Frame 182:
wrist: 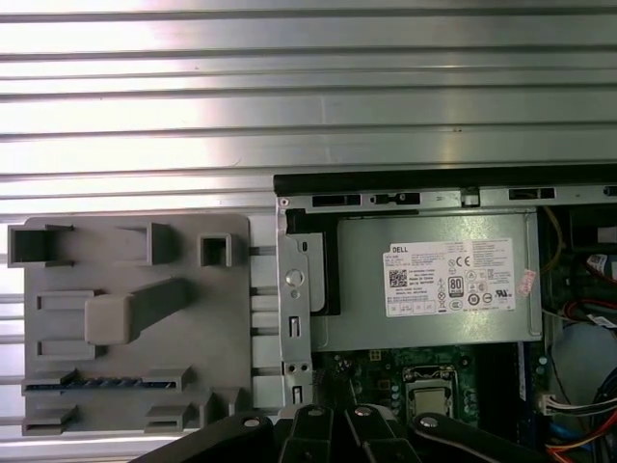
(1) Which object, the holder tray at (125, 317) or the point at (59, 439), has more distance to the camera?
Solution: I'd go with the point at (59, 439).
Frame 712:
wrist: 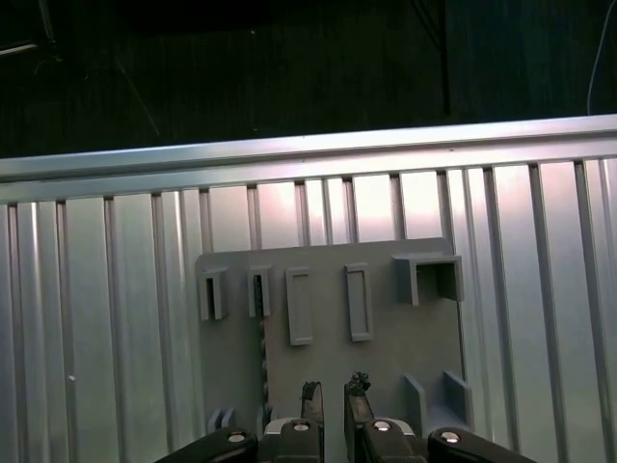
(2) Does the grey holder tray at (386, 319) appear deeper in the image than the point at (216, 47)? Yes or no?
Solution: no
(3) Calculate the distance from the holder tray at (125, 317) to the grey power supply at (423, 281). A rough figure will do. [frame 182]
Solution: I'd say 0.18 m.
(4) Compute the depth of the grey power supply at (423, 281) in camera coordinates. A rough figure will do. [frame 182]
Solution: The camera is 0.22 m from the grey power supply at (423, 281).
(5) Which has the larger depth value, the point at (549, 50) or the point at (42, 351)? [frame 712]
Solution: I think the point at (549, 50).
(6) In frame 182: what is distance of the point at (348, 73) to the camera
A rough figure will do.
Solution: It's about 0.38 m away.
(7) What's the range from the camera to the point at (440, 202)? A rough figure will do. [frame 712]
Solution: Close to 0.32 m.
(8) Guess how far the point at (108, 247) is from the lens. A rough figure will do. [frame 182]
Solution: Its depth is about 0.37 m.
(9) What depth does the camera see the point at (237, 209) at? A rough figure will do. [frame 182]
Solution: 0.38 m from the camera.
